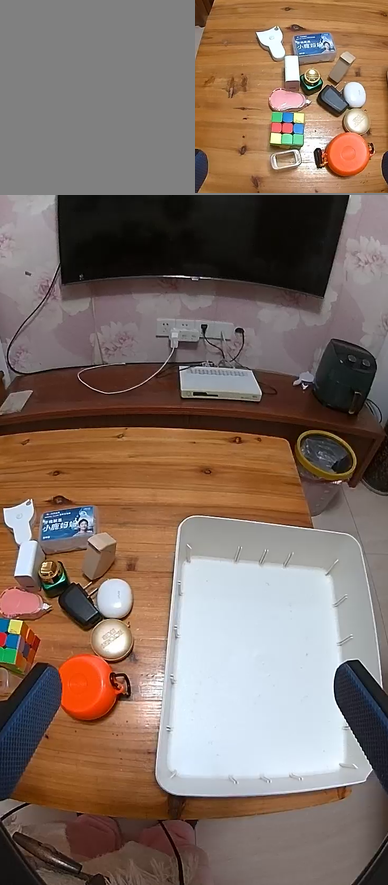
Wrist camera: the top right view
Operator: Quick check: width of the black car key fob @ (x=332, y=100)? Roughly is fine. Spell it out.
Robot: six centimetres
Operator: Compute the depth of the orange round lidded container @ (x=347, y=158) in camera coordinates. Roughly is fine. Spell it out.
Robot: thirty-two centimetres
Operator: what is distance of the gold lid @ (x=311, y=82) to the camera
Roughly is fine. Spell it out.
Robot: thirty-eight centimetres
